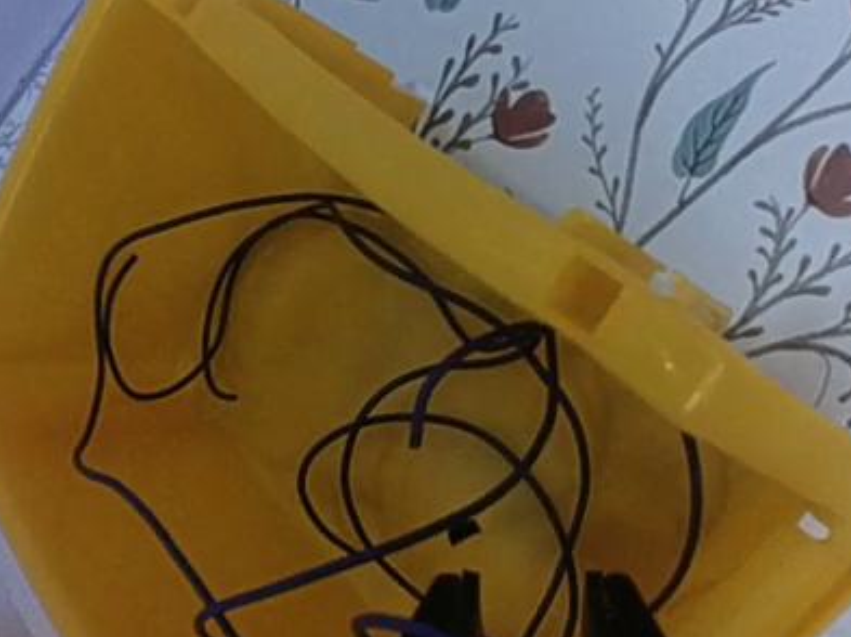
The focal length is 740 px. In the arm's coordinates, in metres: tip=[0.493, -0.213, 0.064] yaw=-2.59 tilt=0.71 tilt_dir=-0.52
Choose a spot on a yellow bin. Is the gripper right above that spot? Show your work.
Yellow bin: at (198, 96)
Spot straight below the gripper: (639, 516)
Gap right in the picture ≈ -0.083 m
Gap up in the picture ≈ 0.090 m
Picture right, in the arm's axes = (cos(yaw), sin(yaw)) = (cos(-2.59), sin(-2.59)) = (-0.852, -0.524)
Picture up, in the arm's axes = (-sin(yaw), cos(yaw)) = (0.524, -0.852)
Move = gap right × picture right + gap up × picture up = -0.083 × (-0.852, -0.524) + 0.090 × (0.524, -0.852) = (0.118, -0.033) m
Goal = tip + move = (0.493, -0.213) + (0.118, -0.033) = (0.611, -0.246) m
Distance to move = √(0.118² + (-0.033)²) = 0.123 m
Lined up (within 0.02 m)? 0.123 ≥ 0.02, so no
